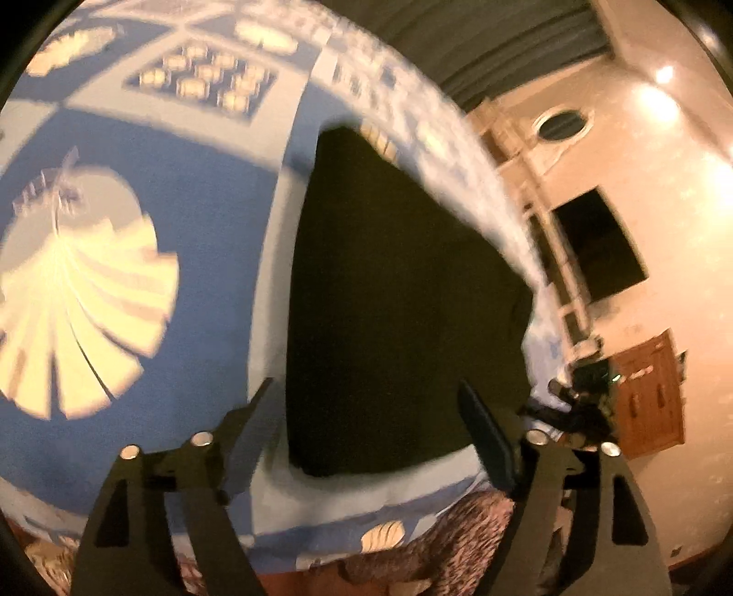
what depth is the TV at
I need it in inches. 58.8 in
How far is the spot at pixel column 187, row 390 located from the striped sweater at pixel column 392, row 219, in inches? not in this picture
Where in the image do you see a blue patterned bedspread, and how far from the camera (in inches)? column 193, row 193, 5.8 in
